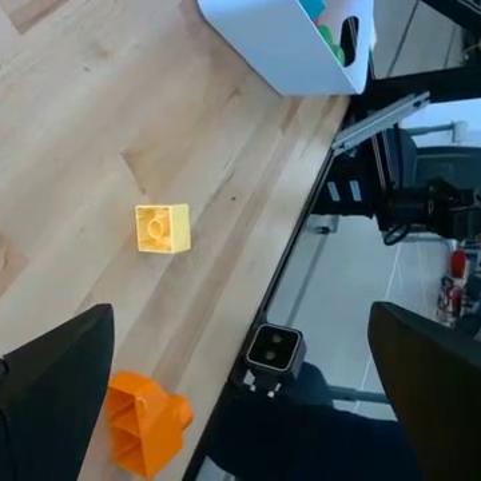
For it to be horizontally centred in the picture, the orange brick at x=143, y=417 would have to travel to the right.
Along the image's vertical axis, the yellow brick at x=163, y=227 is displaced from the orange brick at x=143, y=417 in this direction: up.
